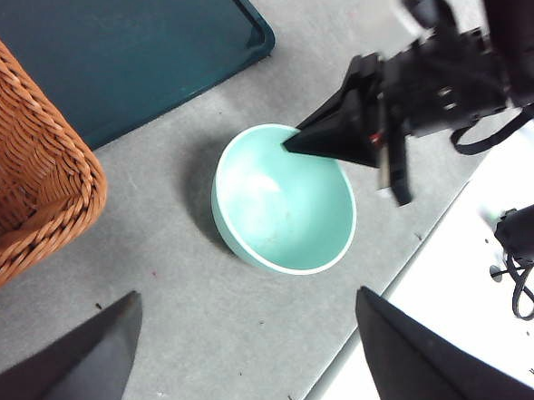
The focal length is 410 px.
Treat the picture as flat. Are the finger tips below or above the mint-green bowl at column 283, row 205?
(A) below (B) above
(A) below
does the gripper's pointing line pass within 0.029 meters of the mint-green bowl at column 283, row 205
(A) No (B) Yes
(A) No
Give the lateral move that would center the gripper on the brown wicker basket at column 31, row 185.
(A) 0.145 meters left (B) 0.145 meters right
(A) 0.145 meters left
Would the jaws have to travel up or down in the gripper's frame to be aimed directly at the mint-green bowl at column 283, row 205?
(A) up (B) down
(B) down
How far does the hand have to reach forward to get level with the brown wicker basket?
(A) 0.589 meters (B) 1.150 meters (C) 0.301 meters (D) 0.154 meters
(D) 0.154 meters
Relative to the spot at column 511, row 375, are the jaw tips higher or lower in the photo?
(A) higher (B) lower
(A) higher
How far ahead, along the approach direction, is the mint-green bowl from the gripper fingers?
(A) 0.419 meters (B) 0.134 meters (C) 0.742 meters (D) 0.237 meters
(D) 0.237 meters
